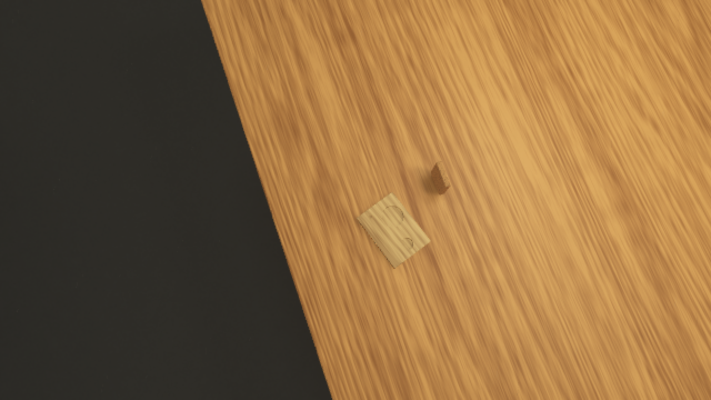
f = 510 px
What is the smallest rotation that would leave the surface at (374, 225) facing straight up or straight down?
0°.
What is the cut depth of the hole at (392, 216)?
5 mm.
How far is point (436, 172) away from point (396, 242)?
126 mm.
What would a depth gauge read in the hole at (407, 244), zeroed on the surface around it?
6 mm.
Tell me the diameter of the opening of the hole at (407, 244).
20 mm.
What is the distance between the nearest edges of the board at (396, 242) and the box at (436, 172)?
59 mm.
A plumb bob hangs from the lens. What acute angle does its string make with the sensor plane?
78°.
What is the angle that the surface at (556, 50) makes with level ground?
0°.
